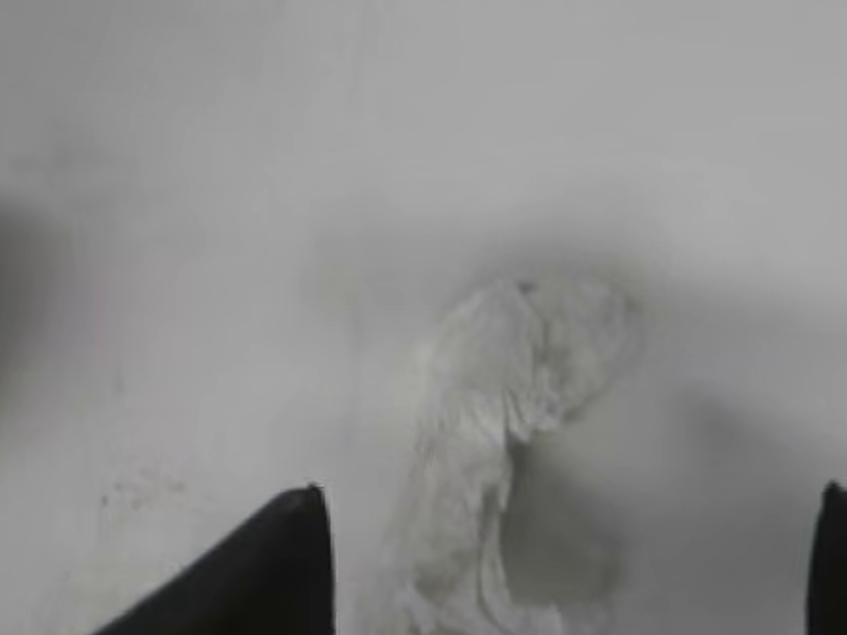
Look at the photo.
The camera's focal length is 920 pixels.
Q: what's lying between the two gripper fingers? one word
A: wad
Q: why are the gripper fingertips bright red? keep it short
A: they aren't, they're black
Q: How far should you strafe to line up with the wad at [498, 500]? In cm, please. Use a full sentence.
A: The lateral offset of the wad at [498, 500] from the gripper fingertips is 1.6 cm to the left.
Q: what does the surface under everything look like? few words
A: pale grey with dark smudges
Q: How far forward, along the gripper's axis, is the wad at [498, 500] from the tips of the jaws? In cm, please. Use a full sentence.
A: Projected onto the approach axis, the distance from the fingertips to the wad at [498, 500] comes to 9.4 cm.
